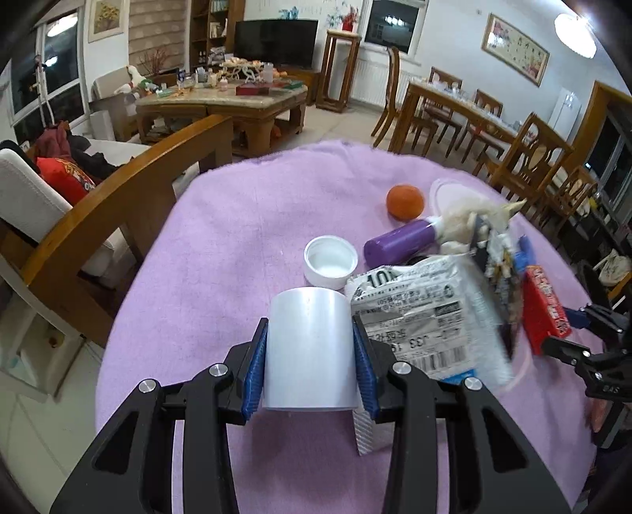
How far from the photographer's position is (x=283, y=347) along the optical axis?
91 millimetres

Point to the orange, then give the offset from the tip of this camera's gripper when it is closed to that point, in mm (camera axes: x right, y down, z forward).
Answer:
(405,202), offset (83, -90, 69)

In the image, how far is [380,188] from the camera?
0.834ft

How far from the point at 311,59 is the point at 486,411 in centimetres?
335.4

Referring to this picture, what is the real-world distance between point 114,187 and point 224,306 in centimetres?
51.4

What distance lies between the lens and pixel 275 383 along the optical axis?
0.085 meters

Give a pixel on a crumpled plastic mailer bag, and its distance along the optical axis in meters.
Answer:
[427, 316], 0.110 meters

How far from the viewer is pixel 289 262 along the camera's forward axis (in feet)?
0.582

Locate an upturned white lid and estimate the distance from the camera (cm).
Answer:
(331,266), 16.7 cm

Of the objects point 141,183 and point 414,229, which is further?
point 141,183

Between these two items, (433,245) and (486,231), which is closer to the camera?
(486,231)

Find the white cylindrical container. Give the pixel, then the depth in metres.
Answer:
(310, 348), 0.089 metres

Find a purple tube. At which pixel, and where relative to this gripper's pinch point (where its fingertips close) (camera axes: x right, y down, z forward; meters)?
(399, 242), offset (0.062, -0.051, 0.033)

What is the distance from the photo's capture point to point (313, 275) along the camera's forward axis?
156mm

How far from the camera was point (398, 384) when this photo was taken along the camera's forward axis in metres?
0.068

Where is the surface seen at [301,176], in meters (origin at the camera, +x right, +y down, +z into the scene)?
(-0.010, -0.092, 0.243)

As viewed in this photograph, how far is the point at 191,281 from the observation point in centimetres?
15.2

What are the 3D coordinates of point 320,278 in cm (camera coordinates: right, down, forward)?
(0.5, 0.8, 15.4)

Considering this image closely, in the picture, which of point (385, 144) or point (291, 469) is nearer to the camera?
point (291, 469)

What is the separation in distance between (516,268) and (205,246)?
0.226 meters

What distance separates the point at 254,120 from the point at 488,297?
5.076ft

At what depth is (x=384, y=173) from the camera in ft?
0.901
